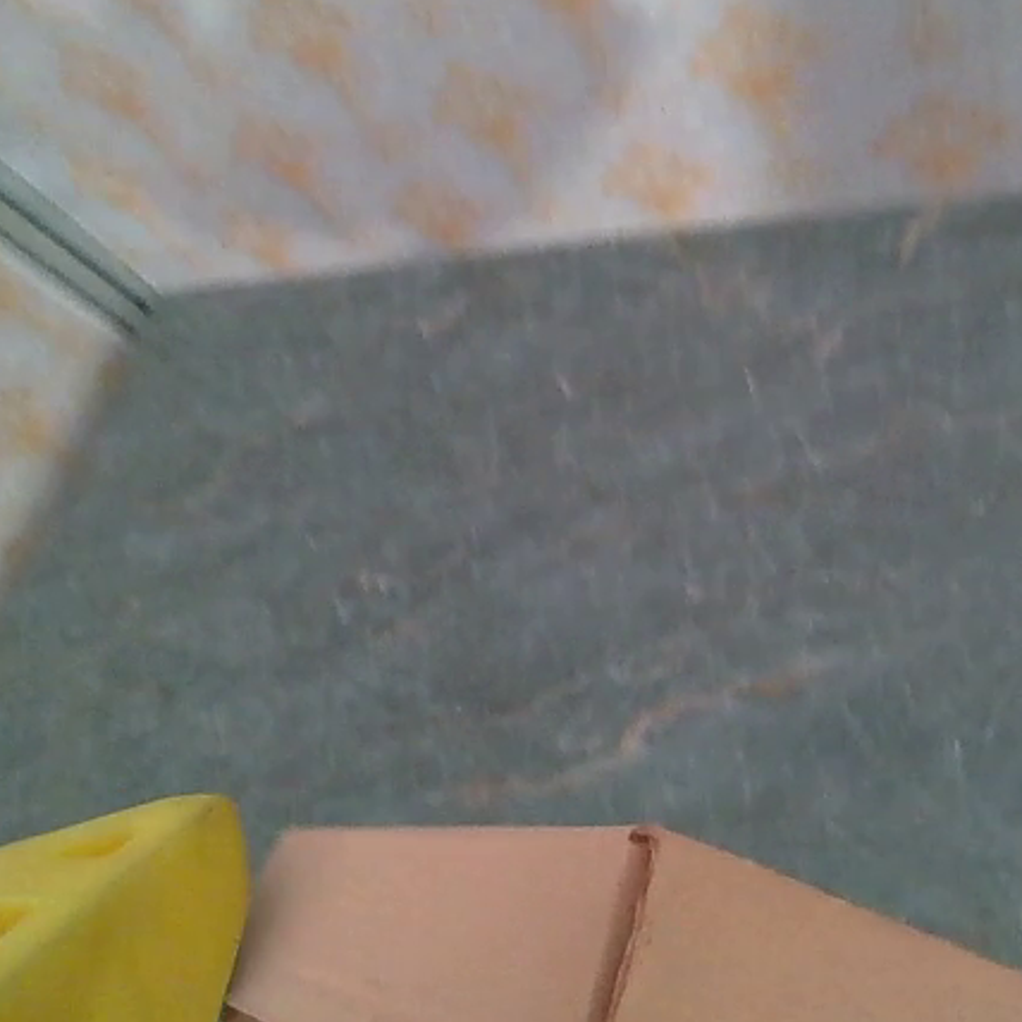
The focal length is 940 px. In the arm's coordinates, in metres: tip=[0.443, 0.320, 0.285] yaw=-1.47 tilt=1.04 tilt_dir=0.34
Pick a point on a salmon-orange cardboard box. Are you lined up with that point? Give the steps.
Salmon-orange cardboard box: pixel (614, 942)
Where the gripper would land if lowered vertically: (760, 888)
Error right in the image ≈ -0.017 m
Error up in the image ≈ -0.007 m
Image right, in the arm's axes = (cos(yaw), sin(yaw)) = (cos(-1.47), sin(-1.47)) = (0.101, -0.995)
Image up, in the arm's axes = (-sin(yaw), cos(yaw)) = (0.995, 0.101)
Move = error right × image right + error up × image up = -0.017 × (0.101, -0.995) + (-0.007) × (0.995, 0.101) = (-0.009, 0.016) m
New position = tip + move = (0.443, 0.320) + (-0.009, 0.016) = (0.434, 0.336) m
Distance to move = √((-0.009)² + 0.016²) = 0.018 m
Lined up (within 0.02 m)? 0.018 < 0.02, so yes
